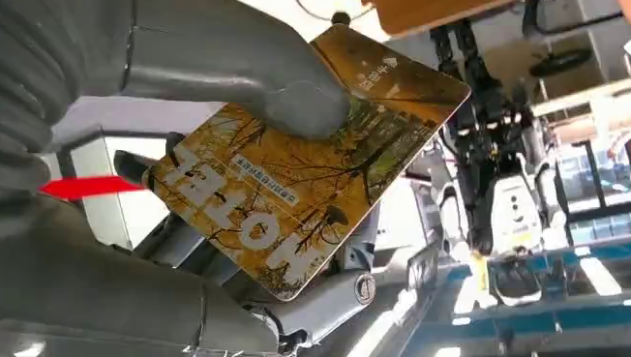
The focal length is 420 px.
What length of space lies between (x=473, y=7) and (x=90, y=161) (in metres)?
3.571

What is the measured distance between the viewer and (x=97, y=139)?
3303 mm

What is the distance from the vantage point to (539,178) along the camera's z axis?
2.130 meters

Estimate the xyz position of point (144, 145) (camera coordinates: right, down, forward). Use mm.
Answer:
(-1441, -274, 3642)

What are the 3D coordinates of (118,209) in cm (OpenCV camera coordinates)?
(-142.5, 22.9, 310.3)

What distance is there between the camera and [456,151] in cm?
210.5

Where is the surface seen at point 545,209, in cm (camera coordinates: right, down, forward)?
(119.9, 16.2, 210.6)

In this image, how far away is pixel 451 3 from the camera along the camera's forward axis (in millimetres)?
263

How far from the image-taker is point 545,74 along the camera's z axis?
2508 millimetres

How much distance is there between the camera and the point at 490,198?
198.2 centimetres

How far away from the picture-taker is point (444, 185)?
79.90 inches

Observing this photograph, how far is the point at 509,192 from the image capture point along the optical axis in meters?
1.971

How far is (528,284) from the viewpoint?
203.7cm
